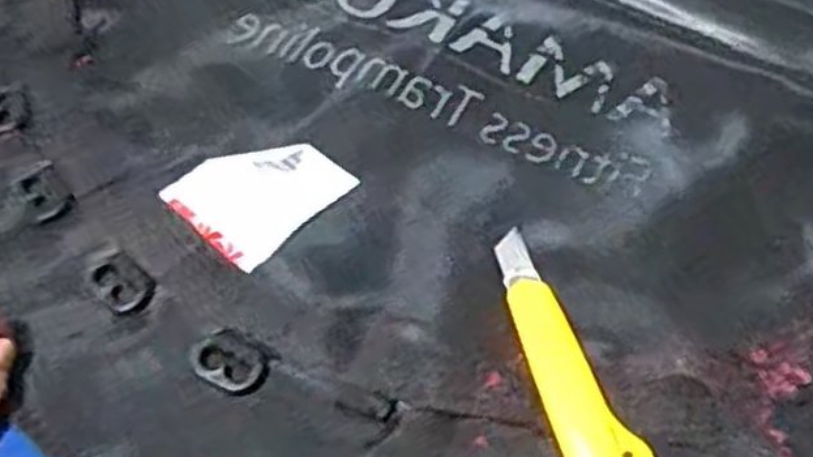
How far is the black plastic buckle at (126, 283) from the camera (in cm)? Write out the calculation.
Edges: (98, 261), (144, 308)
True size ≈ 3.8 cm
Apparent size = √((144 - 98)² + (308 - 261)²) = 66 px
Focal length ≈ 930 px
Distance from the camera = focal length × true size / apparent size = 930 × 3.8 / 66 = 53.5 cm
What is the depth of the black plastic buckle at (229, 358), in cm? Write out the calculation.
Edges: (198, 342), (262, 383)
True size ≈ 4.1 cm
Apparent size = √((262 - 198)² + (383 - 342)²) = 76 px
Distance from the camera = focal length × true size / apparent size = 930 × 4.1 / 76 = 50.2 cm
